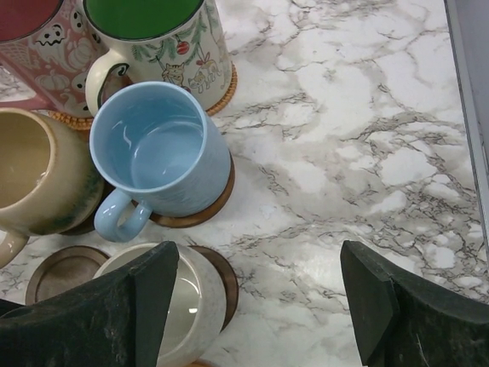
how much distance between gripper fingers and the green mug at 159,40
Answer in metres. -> The green mug at 159,40 is 0.193 m away.
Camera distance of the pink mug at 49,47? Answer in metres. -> The camera is 0.258 m from the pink mug at 49,47.
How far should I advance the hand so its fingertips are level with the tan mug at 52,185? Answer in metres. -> About 0.092 m.
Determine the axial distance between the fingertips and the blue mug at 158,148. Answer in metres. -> Close to 0.179 m.
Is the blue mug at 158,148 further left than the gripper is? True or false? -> True
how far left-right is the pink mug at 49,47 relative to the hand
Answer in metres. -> From here, 0.165 m left.
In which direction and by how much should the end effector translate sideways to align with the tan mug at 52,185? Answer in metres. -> Should be 0.158 m left.
